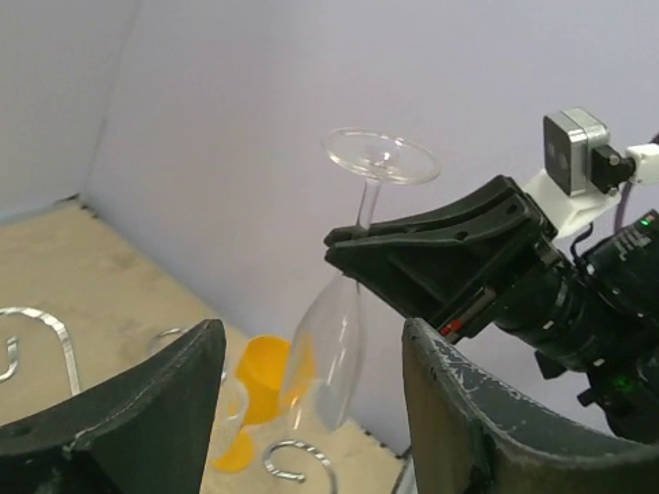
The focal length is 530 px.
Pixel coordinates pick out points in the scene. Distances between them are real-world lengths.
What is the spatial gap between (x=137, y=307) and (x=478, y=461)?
2.665 ft

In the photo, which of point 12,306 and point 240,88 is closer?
point 12,306

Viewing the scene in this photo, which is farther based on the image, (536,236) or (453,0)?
(453,0)

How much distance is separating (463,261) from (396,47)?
1.499 ft

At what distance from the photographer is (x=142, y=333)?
78.0 cm

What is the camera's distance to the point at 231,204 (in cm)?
86.1

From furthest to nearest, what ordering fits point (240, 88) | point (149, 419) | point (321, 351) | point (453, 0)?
point (240, 88) → point (453, 0) → point (321, 351) → point (149, 419)

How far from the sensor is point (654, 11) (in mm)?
577

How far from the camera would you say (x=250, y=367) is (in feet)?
1.990

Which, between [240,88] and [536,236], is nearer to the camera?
[536,236]

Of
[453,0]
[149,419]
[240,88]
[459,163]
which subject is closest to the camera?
[149,419]

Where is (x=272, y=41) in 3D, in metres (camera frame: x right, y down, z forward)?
(-0.081, -0.292, 0.751)

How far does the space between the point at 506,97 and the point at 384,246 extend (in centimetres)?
43.0

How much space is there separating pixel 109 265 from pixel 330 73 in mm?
465

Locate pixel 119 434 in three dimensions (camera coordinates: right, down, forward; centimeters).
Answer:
(-3.0, 2.6, 7.5)

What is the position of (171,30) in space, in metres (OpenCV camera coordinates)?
(-0.243, -0.332, 0.811)

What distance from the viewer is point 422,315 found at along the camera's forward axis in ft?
1.098

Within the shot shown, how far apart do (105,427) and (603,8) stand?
691 millimetres

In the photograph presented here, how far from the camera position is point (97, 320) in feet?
2.504

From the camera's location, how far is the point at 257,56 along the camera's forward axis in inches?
30.18

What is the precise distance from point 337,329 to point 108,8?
2.226ft

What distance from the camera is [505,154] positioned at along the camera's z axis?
26.61 inches

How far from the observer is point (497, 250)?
308mm
